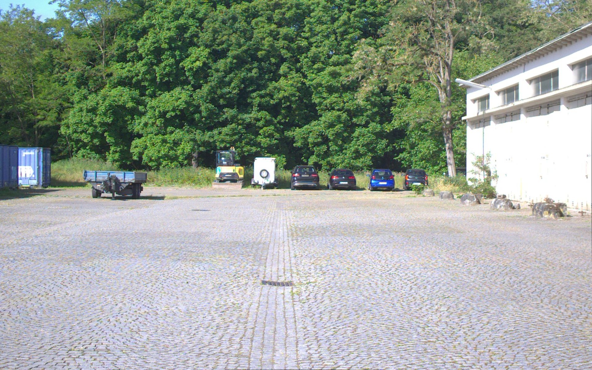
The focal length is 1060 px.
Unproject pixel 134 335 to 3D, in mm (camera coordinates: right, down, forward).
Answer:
(-1456, 1407, 9676)

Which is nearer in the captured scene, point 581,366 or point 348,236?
point 581,366

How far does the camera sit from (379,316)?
36.5 ft

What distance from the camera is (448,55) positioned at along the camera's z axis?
53.2 meters

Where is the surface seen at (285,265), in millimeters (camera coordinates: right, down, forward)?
(-140, 1392, 17477)

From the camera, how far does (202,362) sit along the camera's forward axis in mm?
8577

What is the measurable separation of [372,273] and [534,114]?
89.4ft

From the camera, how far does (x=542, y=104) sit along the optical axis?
39.7 m

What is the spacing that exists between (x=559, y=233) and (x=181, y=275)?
10748 mm

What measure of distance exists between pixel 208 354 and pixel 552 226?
1839cm

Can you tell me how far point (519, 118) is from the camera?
44292 mm

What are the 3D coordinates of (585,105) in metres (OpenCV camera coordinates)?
(9.51, -2.44, 34.50)

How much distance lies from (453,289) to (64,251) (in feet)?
27.7

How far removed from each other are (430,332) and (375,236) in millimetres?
13591

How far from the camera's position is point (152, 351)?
903 centimetres

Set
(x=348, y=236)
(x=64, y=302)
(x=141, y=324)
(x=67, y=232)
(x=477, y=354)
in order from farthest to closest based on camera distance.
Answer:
(x=67, y=232) → (x=348, y=236) → (x=64, y=302) → (x=141, y=324) → (x=477, y=354)

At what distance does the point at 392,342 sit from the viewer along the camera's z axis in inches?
371

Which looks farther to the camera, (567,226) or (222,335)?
(567,226)

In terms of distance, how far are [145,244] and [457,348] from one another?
12869 mm

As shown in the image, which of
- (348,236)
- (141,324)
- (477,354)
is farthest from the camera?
(348,236)

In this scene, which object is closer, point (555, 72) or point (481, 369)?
point (481, 369)

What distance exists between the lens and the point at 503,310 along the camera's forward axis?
11.2 m

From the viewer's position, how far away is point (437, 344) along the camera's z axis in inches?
365
